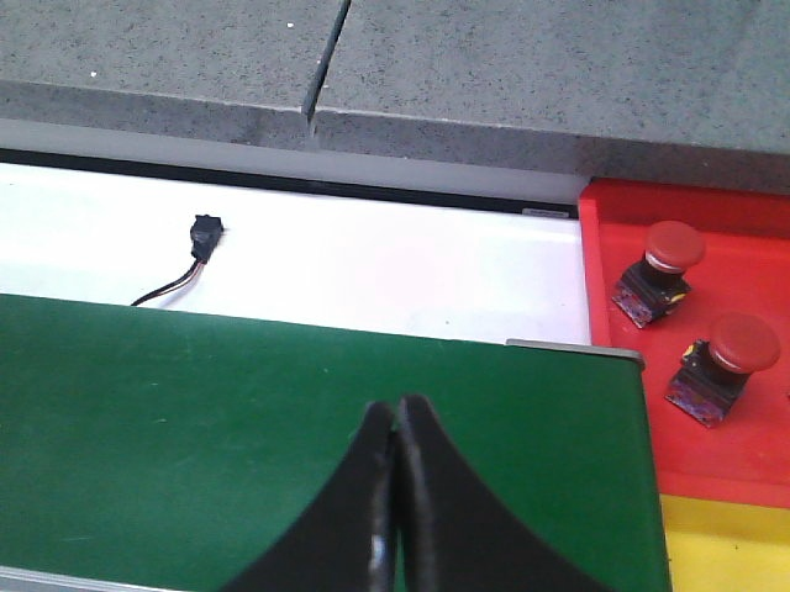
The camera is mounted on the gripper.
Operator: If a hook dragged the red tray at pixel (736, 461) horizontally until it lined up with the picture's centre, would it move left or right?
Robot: Left.
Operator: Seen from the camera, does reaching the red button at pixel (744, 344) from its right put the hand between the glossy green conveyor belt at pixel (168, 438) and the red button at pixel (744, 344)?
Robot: No.
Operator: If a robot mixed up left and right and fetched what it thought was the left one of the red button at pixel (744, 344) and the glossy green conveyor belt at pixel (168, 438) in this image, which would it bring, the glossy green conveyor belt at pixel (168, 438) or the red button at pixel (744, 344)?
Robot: The red button.
